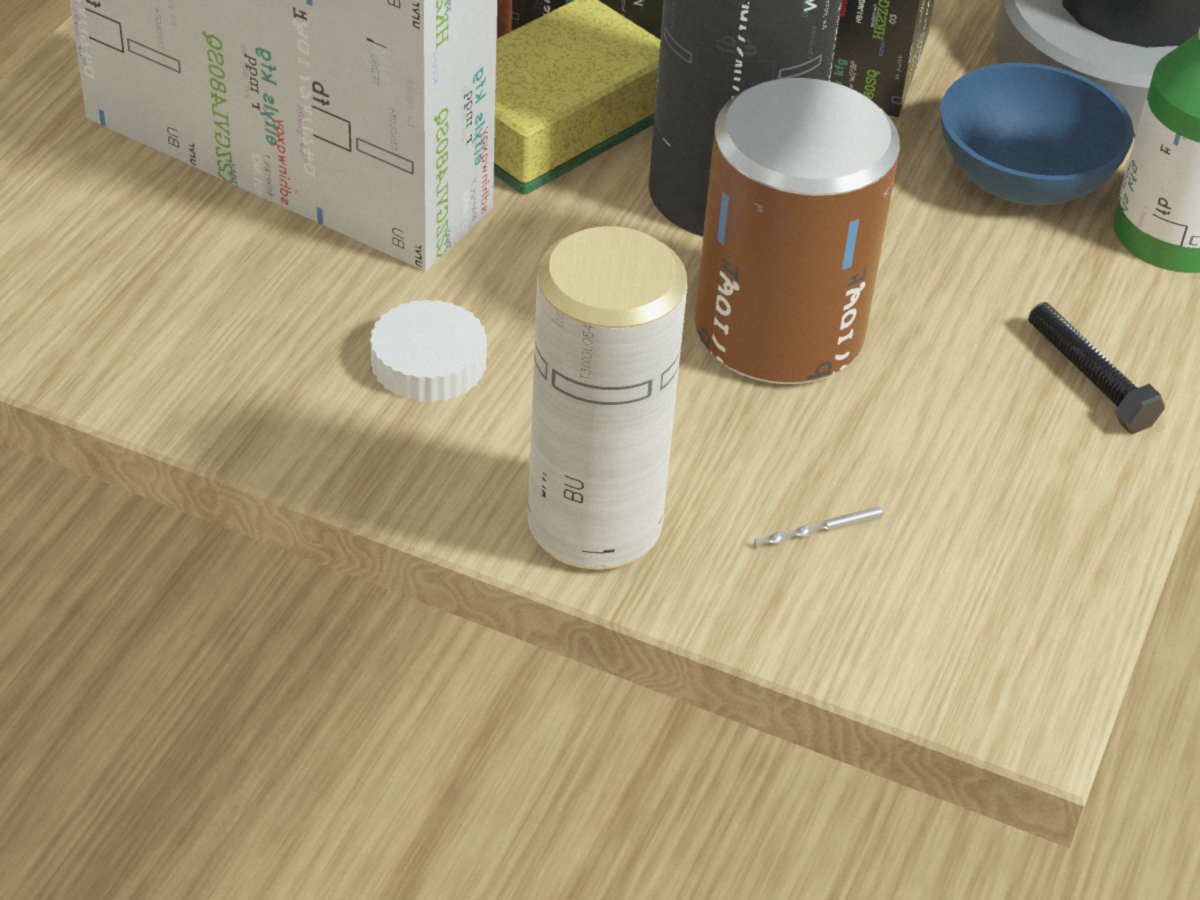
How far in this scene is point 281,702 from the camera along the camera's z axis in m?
1.813

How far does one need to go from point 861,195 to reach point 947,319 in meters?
0.123

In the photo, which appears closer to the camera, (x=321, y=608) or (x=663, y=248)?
(x=663, y=248)

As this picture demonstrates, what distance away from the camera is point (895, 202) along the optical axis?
1.039m

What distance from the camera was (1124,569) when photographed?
88.3cm

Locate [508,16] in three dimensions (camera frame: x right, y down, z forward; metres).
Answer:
(-0.044, -0.209, 1.082)

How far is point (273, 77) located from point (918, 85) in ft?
1.081

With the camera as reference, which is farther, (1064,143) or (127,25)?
(1064,143)

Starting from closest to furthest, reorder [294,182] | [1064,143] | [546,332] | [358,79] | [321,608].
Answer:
[546,332] → [358,79] → [294,182] → [1064,143] → [321,608]

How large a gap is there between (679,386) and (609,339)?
0.553ft

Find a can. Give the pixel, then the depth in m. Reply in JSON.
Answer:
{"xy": [603, 394], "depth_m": 0.798}

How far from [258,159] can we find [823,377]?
10.70 inches

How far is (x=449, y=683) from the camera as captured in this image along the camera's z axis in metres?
1.835

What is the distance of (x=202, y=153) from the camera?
3.350 feet

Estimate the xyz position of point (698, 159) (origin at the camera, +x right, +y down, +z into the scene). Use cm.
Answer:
(4.3, -12.8, 98.6)

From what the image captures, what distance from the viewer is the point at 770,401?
94.1cm

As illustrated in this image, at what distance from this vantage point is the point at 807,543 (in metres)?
0.885

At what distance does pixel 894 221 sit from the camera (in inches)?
40.51
